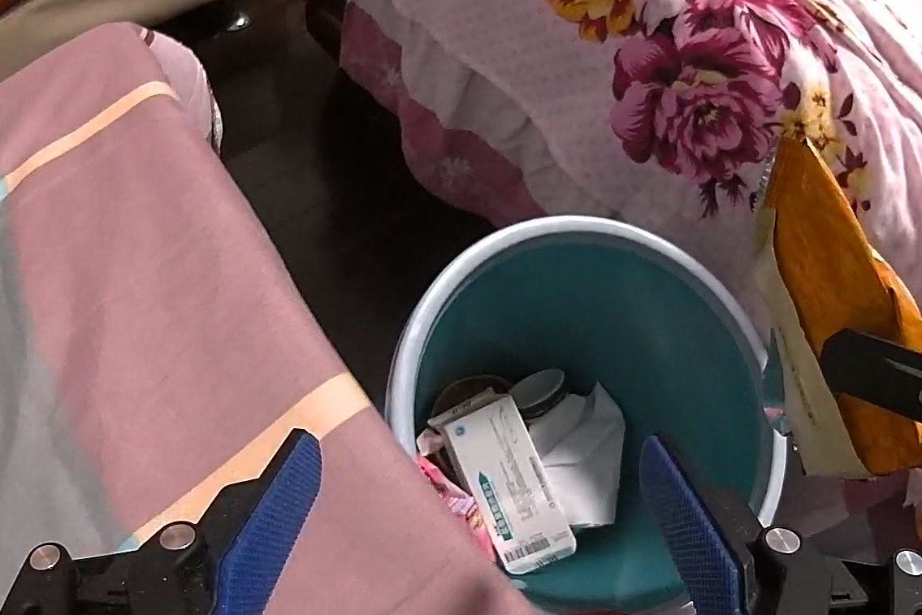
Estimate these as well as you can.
Answer right or left: where is the striped cloth located at (x=85, y=311) relative to the white box located at (x=512, y=482) in the photo? -> Left.
The bin located at (x=410, y=352) is fixed in place; which horizontal direction should the striped cloth located at (x=85, y=311) be shifted to reach it? -> Right.
Would the white box located at (x=512, y=482) turn out too wide for fingers spreading to 11 centimeters? Write 1 for yes and 0 for no. -> 0
In terms of distance from the camera, is the striped cloth located at (x=85, y=311) closer or farther than the bin located at (x=410, y=352)? -> Closer.
camera-relative depth of the striped cloth located at (x=85, y=311) versus the white box located at (x=512, y=482): farther or closer? -> Closer.
